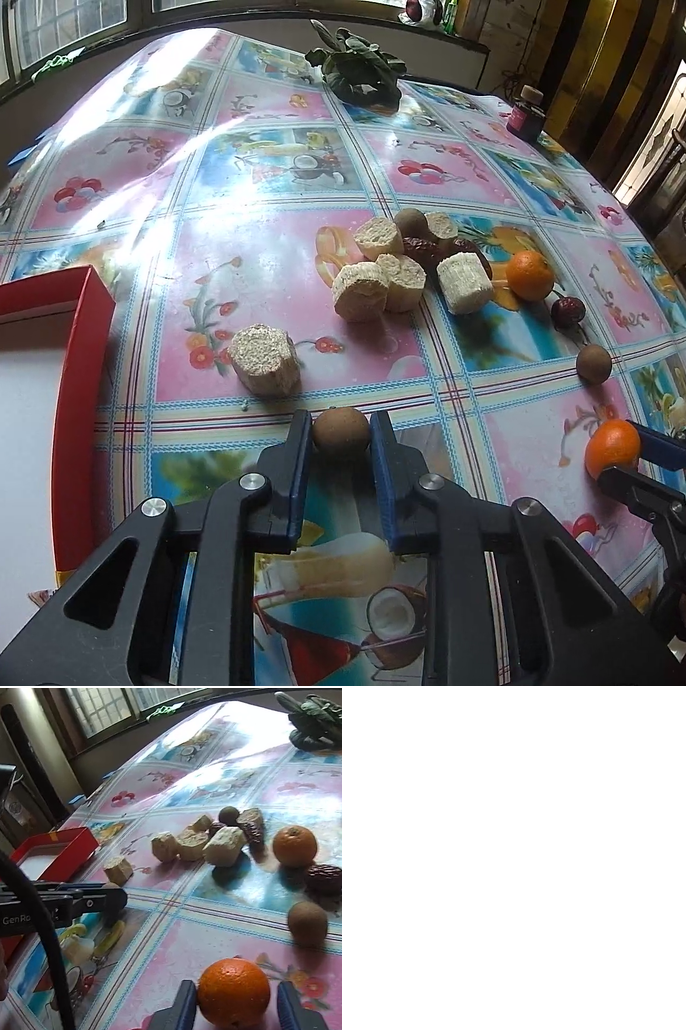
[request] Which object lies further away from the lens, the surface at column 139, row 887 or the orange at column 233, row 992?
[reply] surface at column 139, row 887
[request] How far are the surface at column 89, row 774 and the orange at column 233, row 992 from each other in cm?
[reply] 222.7
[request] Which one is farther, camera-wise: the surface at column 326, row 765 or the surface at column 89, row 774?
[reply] surface at column 89, row 774
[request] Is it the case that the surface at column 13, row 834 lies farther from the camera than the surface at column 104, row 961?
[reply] Yes
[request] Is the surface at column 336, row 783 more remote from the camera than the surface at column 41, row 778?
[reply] No
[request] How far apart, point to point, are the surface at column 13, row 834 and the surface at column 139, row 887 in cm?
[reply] 180.4
